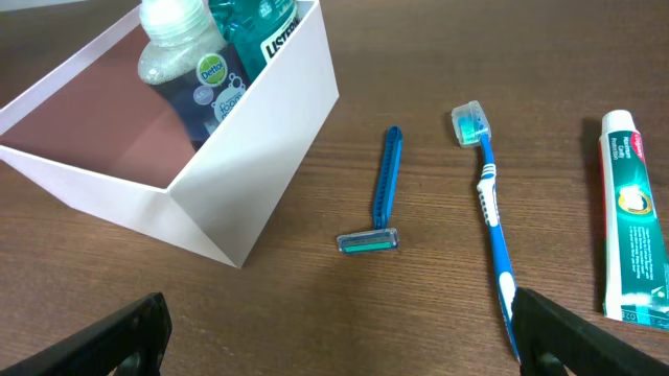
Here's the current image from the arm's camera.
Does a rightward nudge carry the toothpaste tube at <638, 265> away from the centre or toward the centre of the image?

Away from the centre

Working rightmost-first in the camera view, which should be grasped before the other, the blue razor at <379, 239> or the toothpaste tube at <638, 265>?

The toothpaste tube

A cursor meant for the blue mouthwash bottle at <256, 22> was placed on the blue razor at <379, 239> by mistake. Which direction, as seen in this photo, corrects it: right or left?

Left

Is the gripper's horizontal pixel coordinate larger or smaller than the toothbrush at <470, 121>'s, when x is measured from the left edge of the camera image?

Smaller

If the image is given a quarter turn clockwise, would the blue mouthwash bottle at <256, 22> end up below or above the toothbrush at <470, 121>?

Above

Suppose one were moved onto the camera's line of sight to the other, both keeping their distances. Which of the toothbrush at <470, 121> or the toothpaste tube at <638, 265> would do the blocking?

The toothpaste tube

